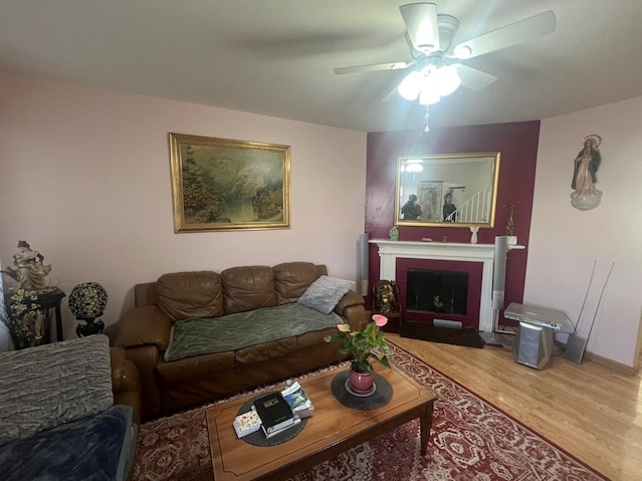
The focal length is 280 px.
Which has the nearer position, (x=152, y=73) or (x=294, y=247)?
(x=152, y=73)

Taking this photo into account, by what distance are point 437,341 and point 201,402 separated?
2.45 metres

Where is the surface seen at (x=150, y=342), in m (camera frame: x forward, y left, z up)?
(1.97, 1.20, -0.72)

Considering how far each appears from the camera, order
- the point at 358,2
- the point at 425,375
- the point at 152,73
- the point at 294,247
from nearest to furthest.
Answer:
the point at 358,2, the point at 152,73, the point at 425,375, the point at 294,247

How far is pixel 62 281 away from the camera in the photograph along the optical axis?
2.41 metres

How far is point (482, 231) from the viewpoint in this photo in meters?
3.39

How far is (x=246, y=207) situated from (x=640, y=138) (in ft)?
12.2

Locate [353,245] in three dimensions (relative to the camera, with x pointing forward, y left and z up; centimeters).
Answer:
(387, -44, -7)

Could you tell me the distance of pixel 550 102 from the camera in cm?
257

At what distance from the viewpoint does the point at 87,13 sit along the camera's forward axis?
1423 mm

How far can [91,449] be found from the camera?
124 cm

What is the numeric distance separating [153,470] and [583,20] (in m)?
3.37

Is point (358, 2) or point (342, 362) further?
point (342, 362)

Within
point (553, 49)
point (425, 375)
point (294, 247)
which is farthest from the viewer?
point (294, 247)

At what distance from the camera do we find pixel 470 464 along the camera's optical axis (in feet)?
5.46

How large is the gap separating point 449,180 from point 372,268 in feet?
4.87

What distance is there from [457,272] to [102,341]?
352 centimetres

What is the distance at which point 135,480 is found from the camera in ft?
5.19

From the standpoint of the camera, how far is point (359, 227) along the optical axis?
389cm

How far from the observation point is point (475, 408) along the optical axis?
212cm

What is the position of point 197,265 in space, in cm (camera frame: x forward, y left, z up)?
(295, 130, -26)

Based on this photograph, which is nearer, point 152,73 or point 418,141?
point 152,73

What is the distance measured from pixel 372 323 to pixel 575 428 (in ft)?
5.55
